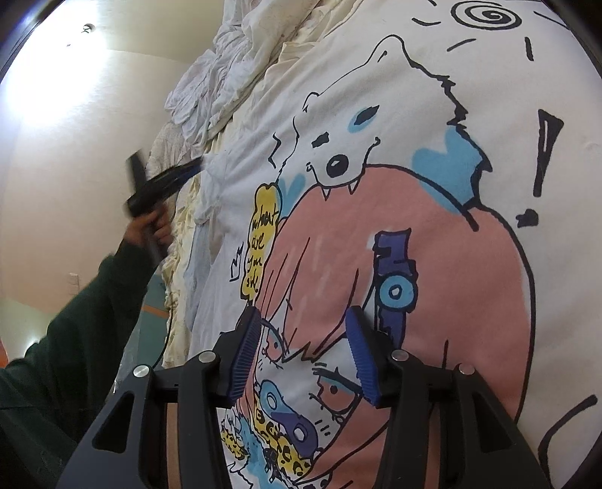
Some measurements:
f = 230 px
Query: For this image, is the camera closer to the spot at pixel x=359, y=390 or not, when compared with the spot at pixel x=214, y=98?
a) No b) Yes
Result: b) Yes
